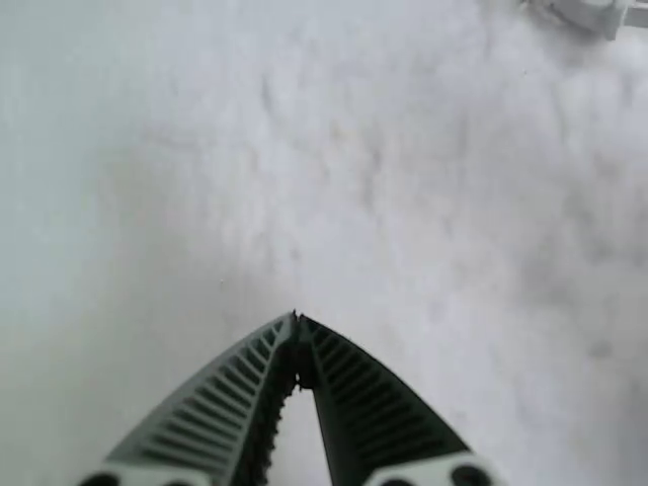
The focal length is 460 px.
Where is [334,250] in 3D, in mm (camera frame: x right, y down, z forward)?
(7, 4, 152)

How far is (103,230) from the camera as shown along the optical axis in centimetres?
17.1

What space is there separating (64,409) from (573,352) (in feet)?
0.567

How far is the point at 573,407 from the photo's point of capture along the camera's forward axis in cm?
13.5

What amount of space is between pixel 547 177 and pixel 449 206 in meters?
0.030

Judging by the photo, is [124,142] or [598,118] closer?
[598,118]

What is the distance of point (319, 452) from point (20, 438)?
11.4 cm

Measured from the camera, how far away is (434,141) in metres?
0.148

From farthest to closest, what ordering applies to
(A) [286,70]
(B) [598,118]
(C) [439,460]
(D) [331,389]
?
(A) [286,70], (B) [598,118], (D) [331,389], (C) [439,460]

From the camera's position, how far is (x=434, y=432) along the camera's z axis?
0.085m

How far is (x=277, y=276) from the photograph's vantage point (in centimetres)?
15.5

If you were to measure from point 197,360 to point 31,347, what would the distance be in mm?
67

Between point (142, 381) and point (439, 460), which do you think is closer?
point (439, 460)

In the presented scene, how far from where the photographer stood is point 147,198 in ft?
0.552

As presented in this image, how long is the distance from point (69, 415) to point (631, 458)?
184mm

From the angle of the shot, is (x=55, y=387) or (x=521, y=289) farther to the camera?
(x=55, y=387)

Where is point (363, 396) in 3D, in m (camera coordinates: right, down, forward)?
(0.010, 0.033, 0.096)

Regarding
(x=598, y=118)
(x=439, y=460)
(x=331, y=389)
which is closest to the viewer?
(x=439, y=460)

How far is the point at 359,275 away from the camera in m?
0.150

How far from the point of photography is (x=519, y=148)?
0.143 meters

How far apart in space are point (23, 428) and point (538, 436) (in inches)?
7.01

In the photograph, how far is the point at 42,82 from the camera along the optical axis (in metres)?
0.182

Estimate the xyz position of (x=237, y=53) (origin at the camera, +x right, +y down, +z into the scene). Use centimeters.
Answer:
(-2.8, -6.6, 16.5)
